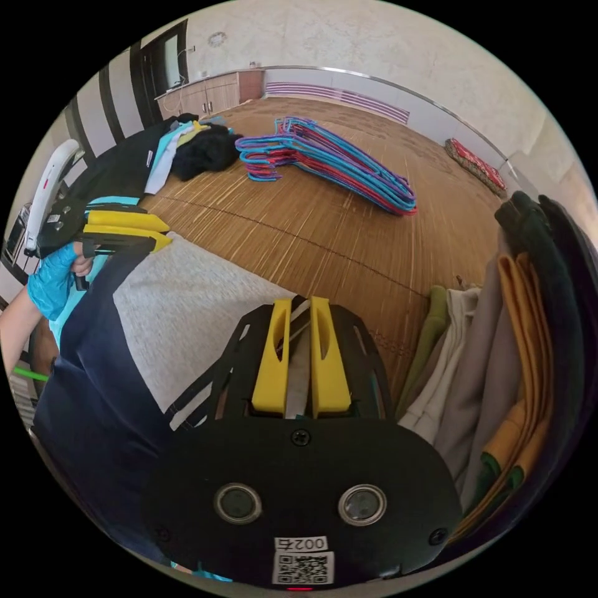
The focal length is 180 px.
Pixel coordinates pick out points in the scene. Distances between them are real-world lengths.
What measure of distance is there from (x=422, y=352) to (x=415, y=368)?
0.080ft

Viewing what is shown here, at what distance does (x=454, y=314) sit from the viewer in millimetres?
174

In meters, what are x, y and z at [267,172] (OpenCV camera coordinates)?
(-0.061, -0.267, 0.298)

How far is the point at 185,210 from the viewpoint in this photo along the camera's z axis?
279mm

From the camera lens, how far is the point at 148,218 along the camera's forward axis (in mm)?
243

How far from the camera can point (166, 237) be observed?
0.236 meters

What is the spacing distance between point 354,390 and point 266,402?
0.035 metres

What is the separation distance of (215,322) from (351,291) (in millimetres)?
186

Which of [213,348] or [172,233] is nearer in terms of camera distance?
[213,348]

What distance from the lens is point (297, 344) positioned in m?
0.203

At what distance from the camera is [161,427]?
0.146 m

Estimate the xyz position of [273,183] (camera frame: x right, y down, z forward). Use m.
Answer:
(-0.052, -0.256, 0.321)

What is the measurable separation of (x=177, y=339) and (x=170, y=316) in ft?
0.113

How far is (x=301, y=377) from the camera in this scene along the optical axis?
0.626ft

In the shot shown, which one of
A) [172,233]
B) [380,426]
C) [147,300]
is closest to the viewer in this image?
[380,426]

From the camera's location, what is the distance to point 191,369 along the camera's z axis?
17.7 centimetres

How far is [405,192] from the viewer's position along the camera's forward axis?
0.248 meters

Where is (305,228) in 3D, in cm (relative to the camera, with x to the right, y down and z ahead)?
(1.4, -12.5, 27.8)

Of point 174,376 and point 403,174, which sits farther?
point 403,174

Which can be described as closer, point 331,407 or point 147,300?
point 331,407

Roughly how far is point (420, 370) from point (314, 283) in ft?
0.615

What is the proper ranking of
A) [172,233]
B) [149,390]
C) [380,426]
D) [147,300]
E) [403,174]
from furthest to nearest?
1. [403,174]
2. [172,233]
3. [147,300]
4. [149,390]
5. [380,426]

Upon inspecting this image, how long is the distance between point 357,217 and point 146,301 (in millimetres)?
383
